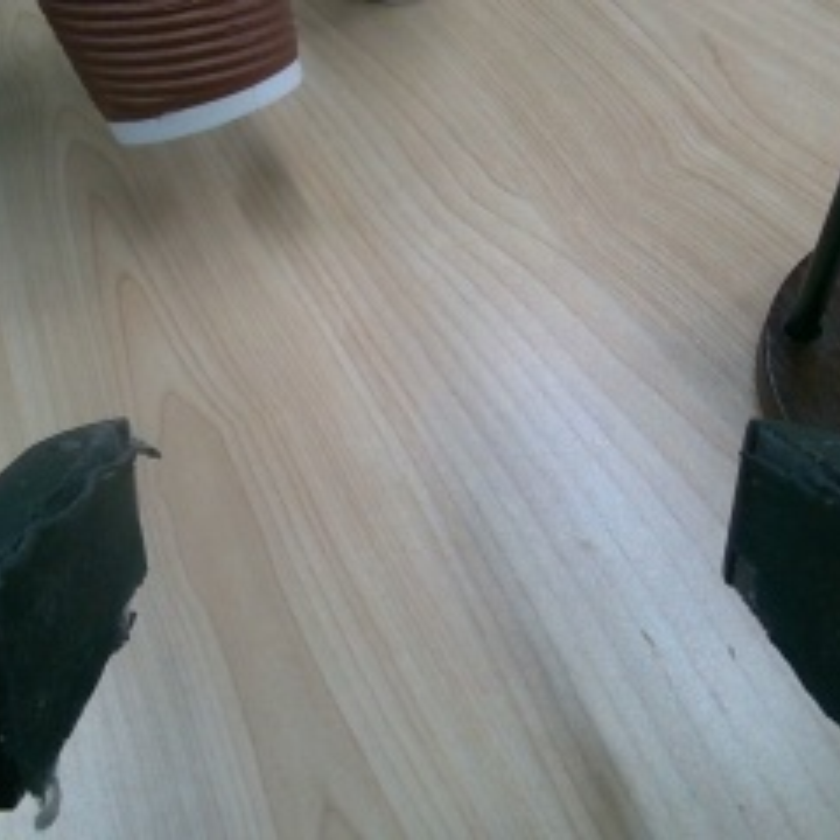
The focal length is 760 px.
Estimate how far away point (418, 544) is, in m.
0.193
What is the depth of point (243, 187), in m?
0.279
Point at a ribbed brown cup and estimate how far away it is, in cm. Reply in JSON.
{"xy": [166, 54], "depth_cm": 20.3}
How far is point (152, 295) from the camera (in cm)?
25.9
